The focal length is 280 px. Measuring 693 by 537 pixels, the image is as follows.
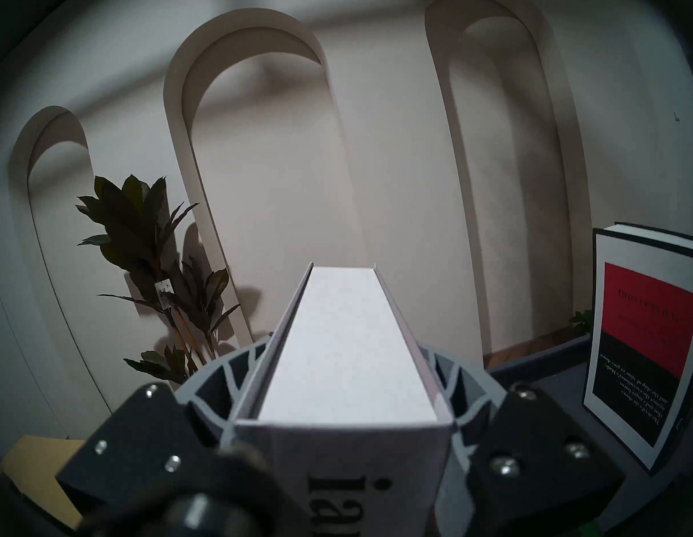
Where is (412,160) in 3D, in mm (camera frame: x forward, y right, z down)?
(1284, 310, -513)

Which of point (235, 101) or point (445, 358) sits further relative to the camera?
point (235, 101)

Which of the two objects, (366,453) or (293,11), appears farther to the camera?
(293,11)

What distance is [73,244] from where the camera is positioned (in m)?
1.445

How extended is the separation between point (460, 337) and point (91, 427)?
250.3 centimetres

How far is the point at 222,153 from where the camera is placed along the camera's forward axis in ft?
4.605

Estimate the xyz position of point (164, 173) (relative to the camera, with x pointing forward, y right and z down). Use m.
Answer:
(1.227, -0.868, -0.452)

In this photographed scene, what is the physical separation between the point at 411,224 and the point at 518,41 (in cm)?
131.8

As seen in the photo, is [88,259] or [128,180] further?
[88,259]

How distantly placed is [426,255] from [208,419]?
1.399 m

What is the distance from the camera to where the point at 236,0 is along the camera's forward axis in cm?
105.9

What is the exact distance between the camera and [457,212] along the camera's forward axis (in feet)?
4.432

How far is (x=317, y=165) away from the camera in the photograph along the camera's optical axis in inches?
56.75

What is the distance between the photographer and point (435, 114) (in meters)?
1.240

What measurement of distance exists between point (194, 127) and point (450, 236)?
1.459 m

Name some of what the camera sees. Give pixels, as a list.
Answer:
- pale grey-white book (341, 337)

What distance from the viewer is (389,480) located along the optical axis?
6.3 cm

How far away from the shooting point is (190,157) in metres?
1.355
